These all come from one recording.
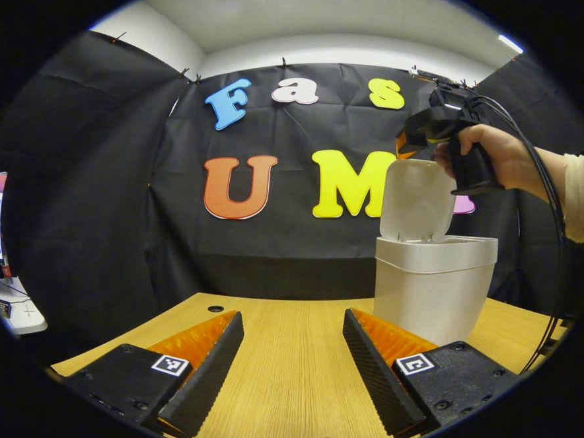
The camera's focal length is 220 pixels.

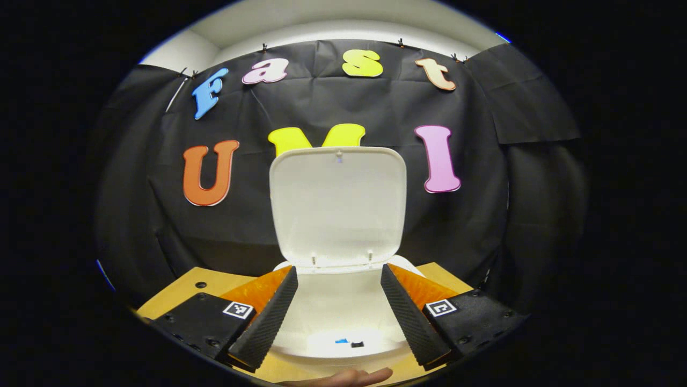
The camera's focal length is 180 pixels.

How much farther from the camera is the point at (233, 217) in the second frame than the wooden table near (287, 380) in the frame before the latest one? 227 millimeters.
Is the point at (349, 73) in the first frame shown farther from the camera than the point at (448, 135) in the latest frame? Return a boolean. True
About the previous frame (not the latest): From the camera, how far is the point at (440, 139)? 223 millimeters.
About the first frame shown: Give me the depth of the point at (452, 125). 179 millimeters.
